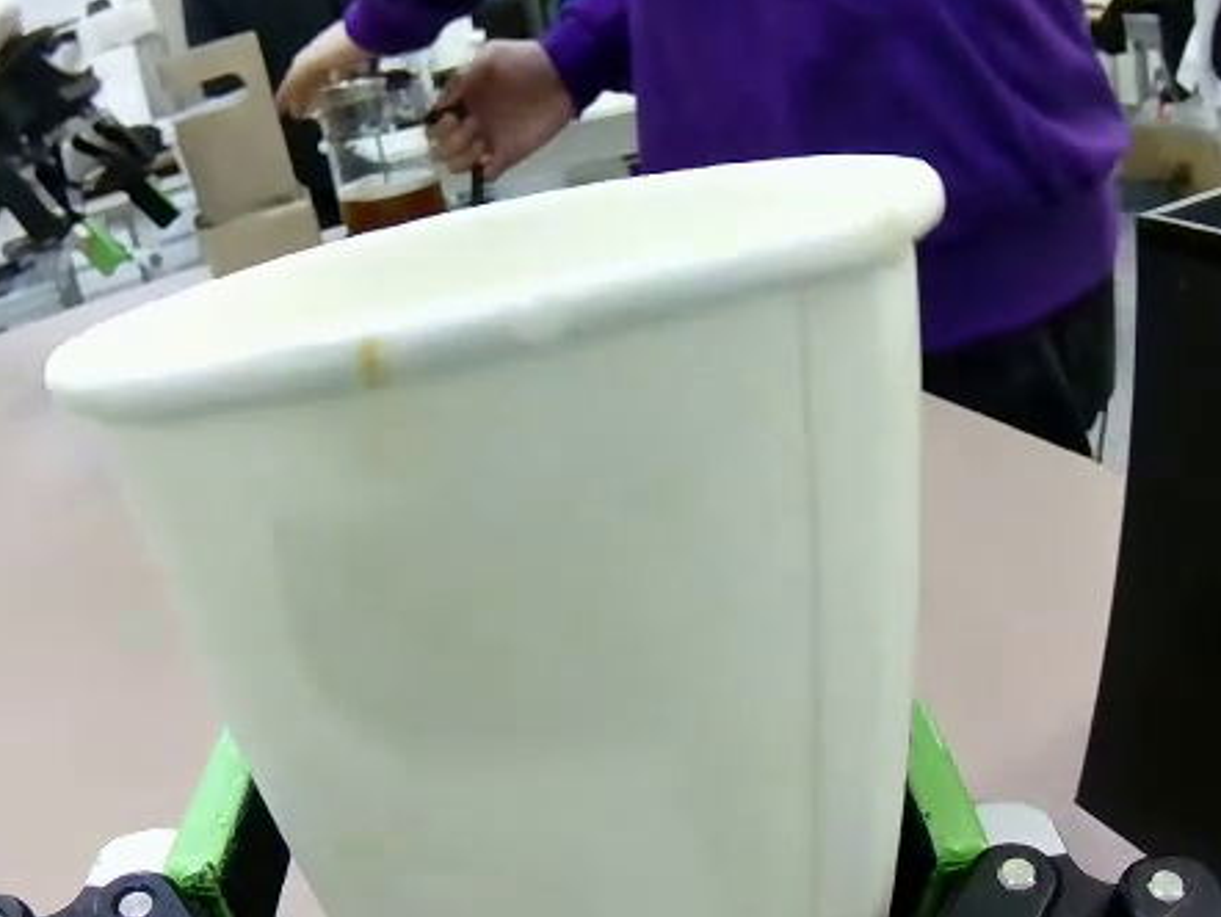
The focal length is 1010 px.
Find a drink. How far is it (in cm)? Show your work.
Pixel: (379, 200)
Edges: (344, 210), (440, 184)
Size in pixels = sqrt((440 - 344)^2 + (210 - 184)^2) = 99 px
True size: about 7.9 cm
Distance = focal length * true size / size in pixels = 1010 * 7.9 / 99 = 80.6 cm
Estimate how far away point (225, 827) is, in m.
0.105
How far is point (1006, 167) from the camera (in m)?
0.470
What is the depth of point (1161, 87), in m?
3.950
